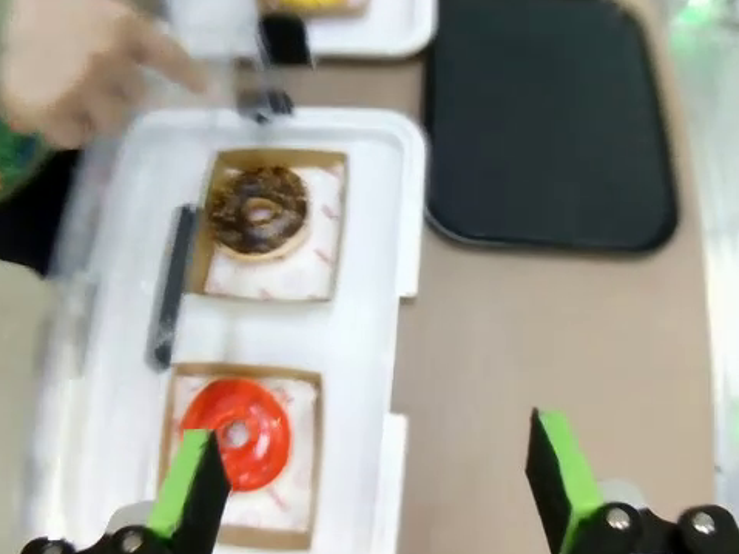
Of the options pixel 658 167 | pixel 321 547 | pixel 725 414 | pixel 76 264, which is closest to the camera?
pixel 321 547

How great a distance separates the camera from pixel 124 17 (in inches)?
10.07

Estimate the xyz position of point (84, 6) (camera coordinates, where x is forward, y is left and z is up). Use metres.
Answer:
(0.242, 0.148, 0.142)

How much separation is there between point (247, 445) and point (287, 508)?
68 millimetres

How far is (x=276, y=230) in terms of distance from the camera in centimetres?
48.1

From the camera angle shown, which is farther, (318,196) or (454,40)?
(454,40)

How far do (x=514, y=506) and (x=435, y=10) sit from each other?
1.713 feet

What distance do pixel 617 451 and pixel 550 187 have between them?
253mm

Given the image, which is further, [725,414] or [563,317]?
[725,414]

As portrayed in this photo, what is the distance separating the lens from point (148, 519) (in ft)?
0.327

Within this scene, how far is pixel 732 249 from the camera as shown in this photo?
634 millimetres

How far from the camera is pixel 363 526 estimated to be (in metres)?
0.430

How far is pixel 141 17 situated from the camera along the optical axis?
10.57 inches

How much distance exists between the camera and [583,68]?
22.01 inches

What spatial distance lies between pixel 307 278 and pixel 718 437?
1.697ft

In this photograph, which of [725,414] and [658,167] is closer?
[658,167]

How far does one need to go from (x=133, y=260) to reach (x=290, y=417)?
0.715 ft

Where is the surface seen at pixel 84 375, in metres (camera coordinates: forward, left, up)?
(0.464, 0.261, -0.093)

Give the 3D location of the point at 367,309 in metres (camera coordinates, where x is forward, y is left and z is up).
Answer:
(0.485, 0.001, -0.028)

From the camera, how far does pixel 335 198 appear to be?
0.511 meters

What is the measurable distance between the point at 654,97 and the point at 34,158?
28.04 inches

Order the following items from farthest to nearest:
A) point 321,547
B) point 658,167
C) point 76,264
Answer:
point 658,167
point 76,264
point 321,547

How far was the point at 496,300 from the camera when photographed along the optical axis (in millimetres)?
487
